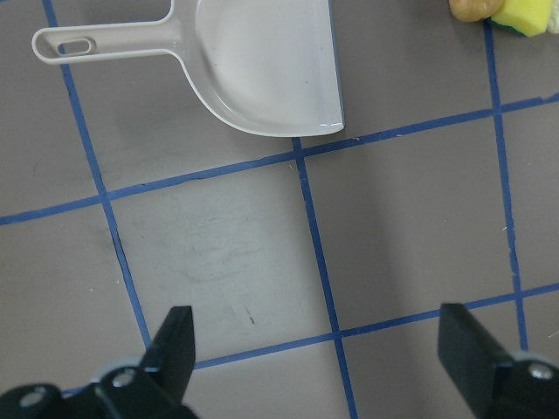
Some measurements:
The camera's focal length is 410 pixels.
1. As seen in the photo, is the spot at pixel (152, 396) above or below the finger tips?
Below.
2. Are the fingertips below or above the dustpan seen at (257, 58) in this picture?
Below.
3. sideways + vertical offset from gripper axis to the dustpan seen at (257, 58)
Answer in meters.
Left by 0.052m, up by 0.142m.
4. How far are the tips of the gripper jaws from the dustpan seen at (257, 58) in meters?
0.368m.
